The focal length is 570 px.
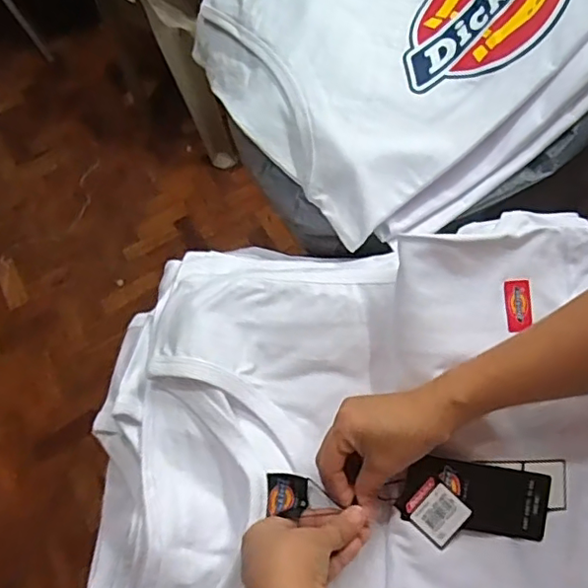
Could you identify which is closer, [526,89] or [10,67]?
[526,89]

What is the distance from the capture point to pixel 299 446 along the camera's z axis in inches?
18.06

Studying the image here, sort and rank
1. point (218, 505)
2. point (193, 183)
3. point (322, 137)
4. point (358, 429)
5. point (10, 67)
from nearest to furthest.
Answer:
point (358, 429) → point (218, 505) → point (322, 137) → point (193, 183) → point (10, 67)

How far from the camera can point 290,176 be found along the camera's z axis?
53.3cm

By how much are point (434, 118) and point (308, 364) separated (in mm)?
246

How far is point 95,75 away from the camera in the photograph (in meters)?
1.744

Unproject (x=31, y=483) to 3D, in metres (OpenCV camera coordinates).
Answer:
(-0.505, 0.369, 1.287)

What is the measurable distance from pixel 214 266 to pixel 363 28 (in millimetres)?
278

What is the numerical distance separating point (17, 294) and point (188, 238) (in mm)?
395

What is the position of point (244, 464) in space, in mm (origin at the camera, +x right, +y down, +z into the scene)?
(-32, 122, 441)

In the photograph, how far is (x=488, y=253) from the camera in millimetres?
429

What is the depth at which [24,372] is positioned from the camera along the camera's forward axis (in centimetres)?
137.1

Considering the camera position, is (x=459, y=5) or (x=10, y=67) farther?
(x=10, y=67)

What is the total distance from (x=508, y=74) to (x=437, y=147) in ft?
0.322

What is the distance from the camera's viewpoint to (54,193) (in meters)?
1.524

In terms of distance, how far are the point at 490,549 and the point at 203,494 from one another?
8.56 inches

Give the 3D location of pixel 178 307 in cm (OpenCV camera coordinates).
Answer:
(-8.8, 0.8, 48.0)

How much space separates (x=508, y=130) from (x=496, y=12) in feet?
0.402

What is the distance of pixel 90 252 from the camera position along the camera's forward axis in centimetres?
147.9

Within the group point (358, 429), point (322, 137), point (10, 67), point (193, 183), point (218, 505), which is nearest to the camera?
point (358, 429)

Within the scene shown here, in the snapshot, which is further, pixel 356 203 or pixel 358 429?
pixel 356 203

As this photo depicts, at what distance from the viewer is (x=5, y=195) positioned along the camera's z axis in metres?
1.537

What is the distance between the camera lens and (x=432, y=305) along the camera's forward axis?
1.387ft
